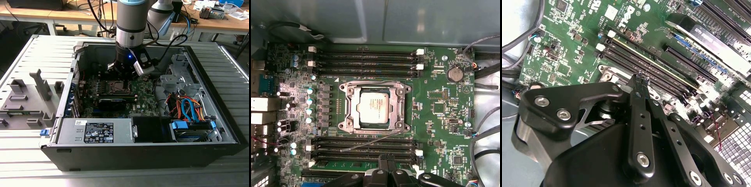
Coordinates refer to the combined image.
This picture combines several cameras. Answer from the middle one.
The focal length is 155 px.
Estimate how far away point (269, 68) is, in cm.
21.0
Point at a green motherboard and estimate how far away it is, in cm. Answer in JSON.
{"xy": [437, 128], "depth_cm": 22.0}
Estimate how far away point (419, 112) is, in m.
0.221
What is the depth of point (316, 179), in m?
0.221
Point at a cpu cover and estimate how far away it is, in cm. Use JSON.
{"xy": [397, 107], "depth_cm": 21.5}
